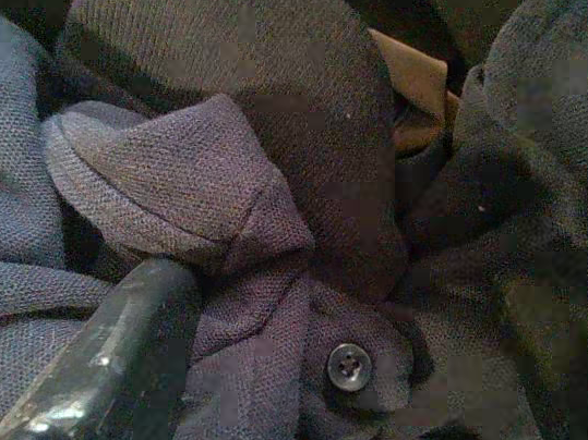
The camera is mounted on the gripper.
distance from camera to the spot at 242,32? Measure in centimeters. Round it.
10 cm
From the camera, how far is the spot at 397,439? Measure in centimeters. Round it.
11 cm
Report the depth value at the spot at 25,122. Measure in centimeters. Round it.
9 cm
